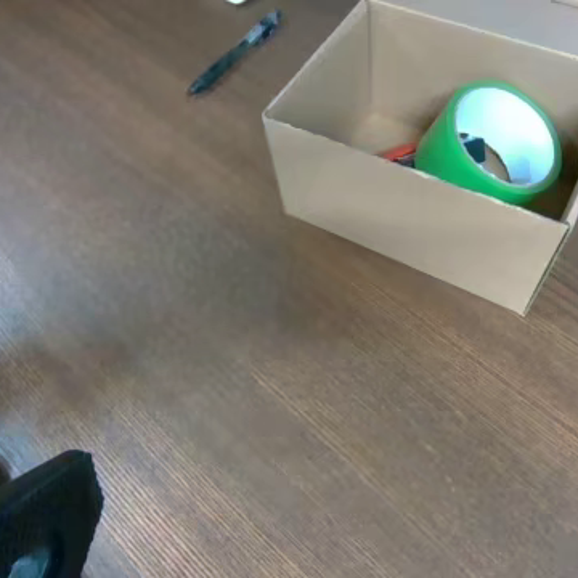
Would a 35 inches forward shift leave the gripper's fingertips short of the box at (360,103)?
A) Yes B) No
B
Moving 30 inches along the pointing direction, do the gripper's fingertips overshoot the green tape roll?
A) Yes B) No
A
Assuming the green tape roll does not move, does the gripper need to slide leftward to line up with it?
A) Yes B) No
B
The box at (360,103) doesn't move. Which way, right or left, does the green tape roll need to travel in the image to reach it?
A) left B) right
A
